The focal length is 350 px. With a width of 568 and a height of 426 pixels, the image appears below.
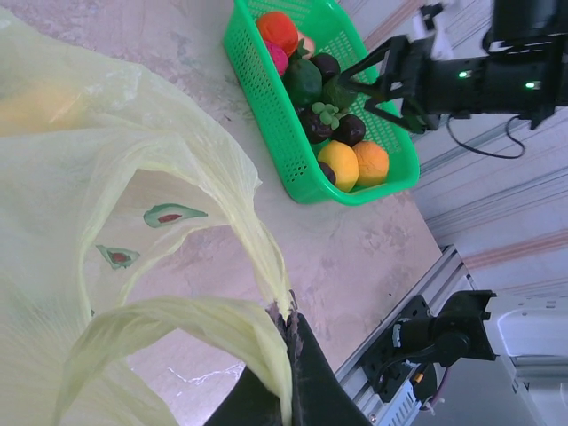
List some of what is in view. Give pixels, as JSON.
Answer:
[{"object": "thin translucent yellow-green plastic bag", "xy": [106, 294]}]

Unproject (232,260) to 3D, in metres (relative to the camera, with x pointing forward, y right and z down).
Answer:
(0.415, -0.057, 0.059)

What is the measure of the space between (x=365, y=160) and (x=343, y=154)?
0.054m

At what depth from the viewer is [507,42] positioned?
0.317 meters

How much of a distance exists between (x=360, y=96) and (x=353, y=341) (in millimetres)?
412

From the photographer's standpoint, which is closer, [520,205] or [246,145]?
[246,145]

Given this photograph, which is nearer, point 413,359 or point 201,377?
point 201,377

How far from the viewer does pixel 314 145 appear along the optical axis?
0.577m

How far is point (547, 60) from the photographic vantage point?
305mm

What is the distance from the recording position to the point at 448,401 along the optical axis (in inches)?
21.86

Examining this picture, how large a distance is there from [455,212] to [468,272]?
138 mm

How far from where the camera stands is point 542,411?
0.700 metres

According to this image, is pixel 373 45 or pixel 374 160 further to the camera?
pixel 373 45

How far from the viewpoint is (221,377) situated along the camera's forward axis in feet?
1.170

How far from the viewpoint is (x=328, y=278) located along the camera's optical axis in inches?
19.62

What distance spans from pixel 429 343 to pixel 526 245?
0.355m

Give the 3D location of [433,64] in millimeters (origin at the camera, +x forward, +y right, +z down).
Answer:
(368, 164, -157)

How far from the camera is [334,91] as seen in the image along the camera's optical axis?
586mm
